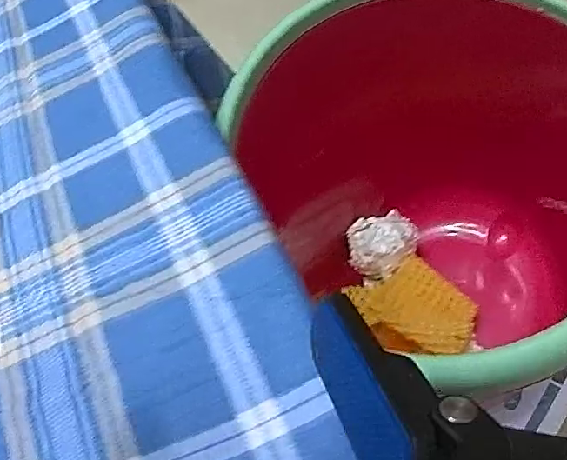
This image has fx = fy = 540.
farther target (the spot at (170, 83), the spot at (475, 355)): the spot at (170, 83)
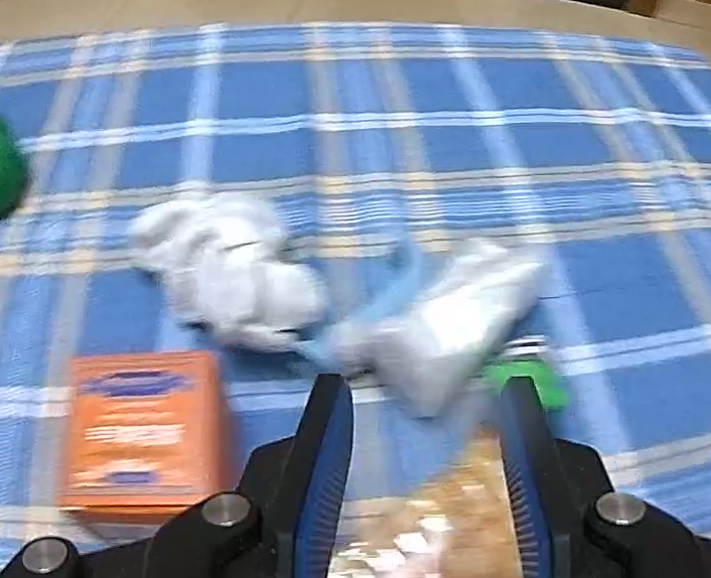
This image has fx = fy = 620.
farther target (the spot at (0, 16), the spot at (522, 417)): the spot at (0, 16)
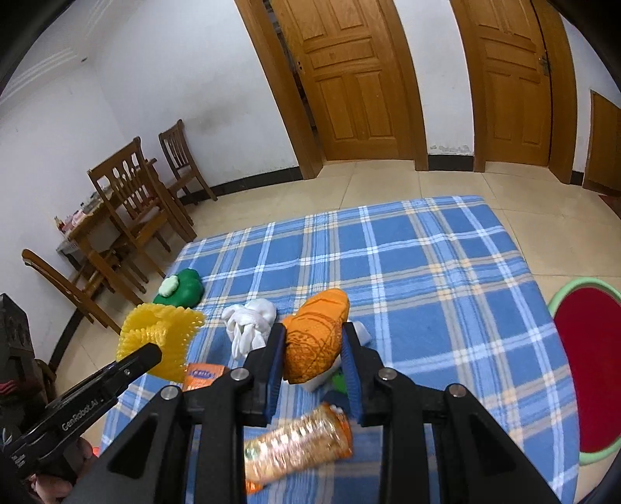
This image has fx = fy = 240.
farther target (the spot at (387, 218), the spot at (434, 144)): the spot at (434, 144)
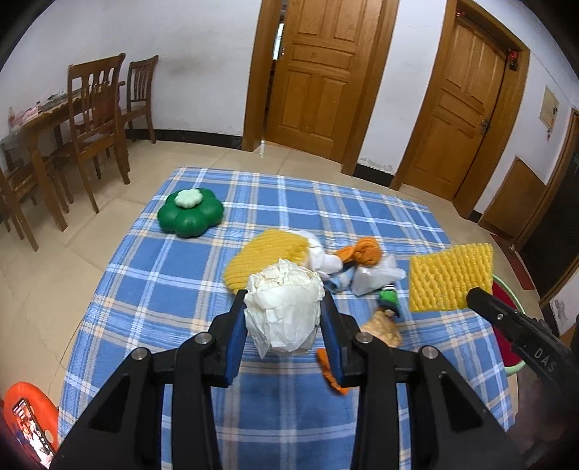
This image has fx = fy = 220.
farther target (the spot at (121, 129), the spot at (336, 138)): the spot at (336, 138)
